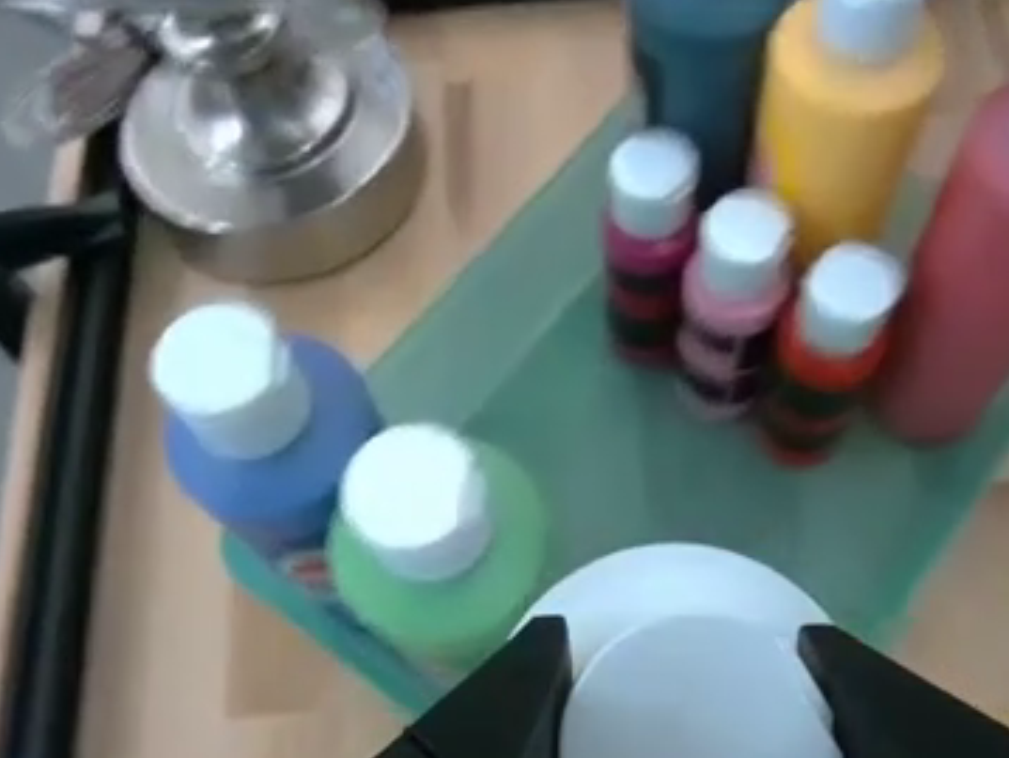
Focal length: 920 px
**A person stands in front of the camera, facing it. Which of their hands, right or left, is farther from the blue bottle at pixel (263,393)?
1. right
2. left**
2. left

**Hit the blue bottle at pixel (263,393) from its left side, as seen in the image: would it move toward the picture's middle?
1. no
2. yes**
2. yes

